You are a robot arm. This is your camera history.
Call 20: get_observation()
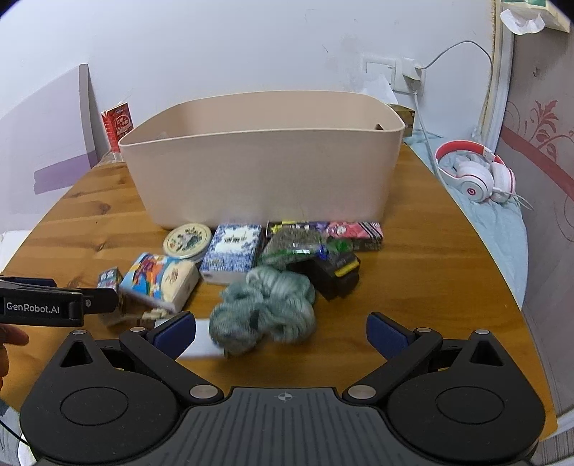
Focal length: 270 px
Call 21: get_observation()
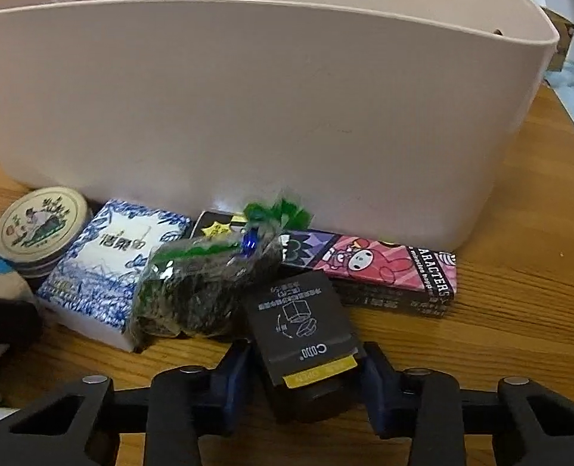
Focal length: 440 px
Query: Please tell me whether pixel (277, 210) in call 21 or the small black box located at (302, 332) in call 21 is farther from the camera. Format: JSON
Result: {"result": "pixel (277, 210) in call 21"}
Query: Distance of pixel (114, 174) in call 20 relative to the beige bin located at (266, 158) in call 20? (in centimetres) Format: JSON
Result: {"result_cm": 42.4}
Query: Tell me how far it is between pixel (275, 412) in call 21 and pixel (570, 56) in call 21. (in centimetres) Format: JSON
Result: {"result_cm": 61.9}
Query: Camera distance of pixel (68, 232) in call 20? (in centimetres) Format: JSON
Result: {"result_cm": 32.0}
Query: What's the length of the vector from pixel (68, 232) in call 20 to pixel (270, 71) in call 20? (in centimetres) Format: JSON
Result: {"result_cm": 57.1}
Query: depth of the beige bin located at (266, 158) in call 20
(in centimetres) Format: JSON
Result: {"result_cm": 21.2}
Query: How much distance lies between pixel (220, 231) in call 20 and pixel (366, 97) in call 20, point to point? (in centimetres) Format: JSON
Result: {"result_cm": 27.1}
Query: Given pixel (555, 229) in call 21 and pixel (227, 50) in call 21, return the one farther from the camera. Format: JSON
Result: {"result": "pixel (555, 229) in call 21"}
